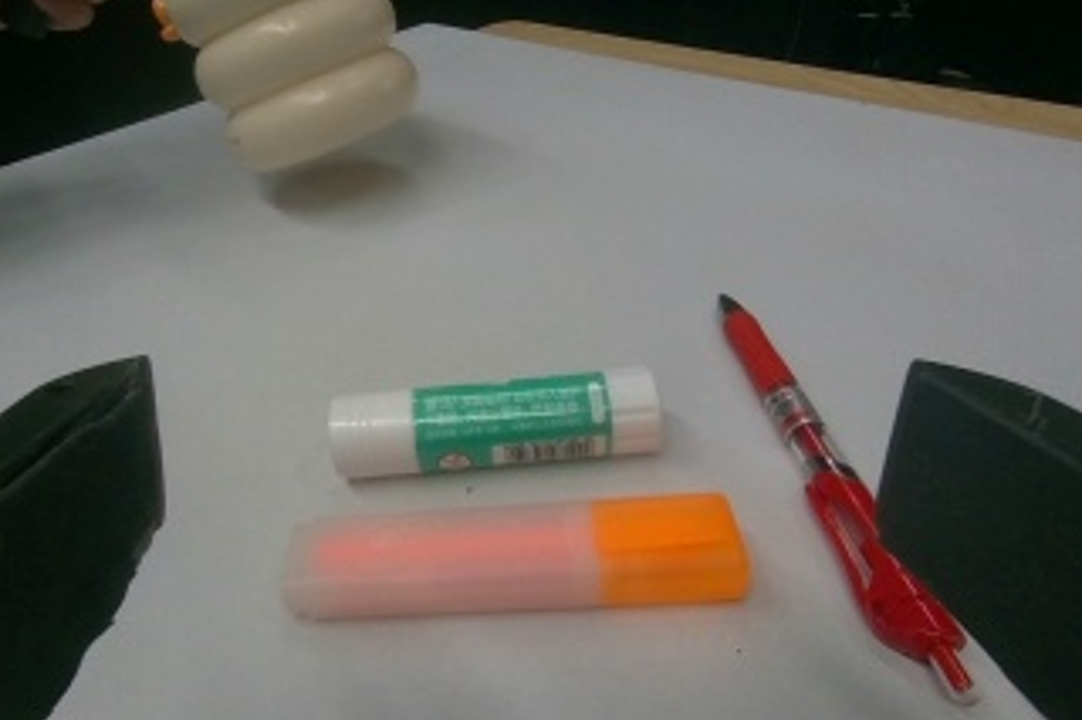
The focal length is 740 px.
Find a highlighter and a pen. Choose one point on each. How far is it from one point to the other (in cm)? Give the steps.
Highlighter: at (633, 552), depth ≈ 17.6 cm
Pen: at (914, 623), depth ≈ 16.0 cm
Gap in the image plane ≈ 5.9 cm
Depth gap = 17.6 - 16.0 = 1.6 cm
Straight-line distance = sqrt(gap in the image plane^2 + depth gap^2) = sqrt(5.9^2 + 1.6^2) = 6.1 cm
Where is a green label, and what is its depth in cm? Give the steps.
Position in the image: (529, 420)
Edges: (418, 431), (610, 413)
Apparent size = sqrt((610 - 418)^2 + (431 - 413)^2) = 193 px
Physical size ≈ 5.5 cm
Distance = focal length * physical size / apparent size = 740 * 5.5 / 193 = 21.1 cm
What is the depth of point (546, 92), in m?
0.482
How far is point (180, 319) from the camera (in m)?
0.319
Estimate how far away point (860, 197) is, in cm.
32.4
